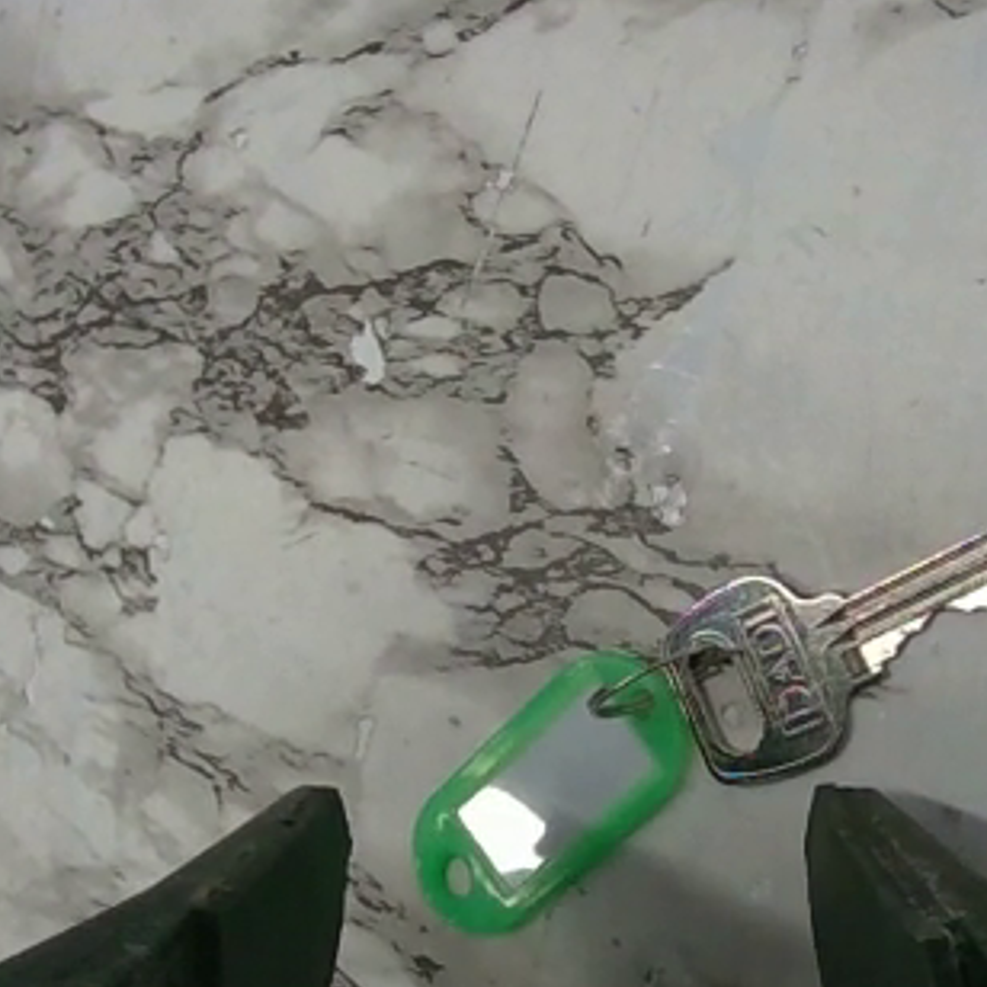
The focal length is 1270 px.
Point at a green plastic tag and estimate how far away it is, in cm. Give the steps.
Position in the image: (559, 780)
Opposite edges: (495, 737), (605, 853)
Apparent span = √((605 - 495)² + (853 - 737)²) = 160 px
True span ≈ 2.2 cm
Depth = focal length × true span / apparent span = 1270 × 2.2 / 160 = 17.5 cm
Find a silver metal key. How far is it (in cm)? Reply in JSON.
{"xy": [802, 652], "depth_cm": 15.6}
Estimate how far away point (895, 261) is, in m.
0.152
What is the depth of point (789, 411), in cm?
15.8
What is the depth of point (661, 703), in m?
0.164
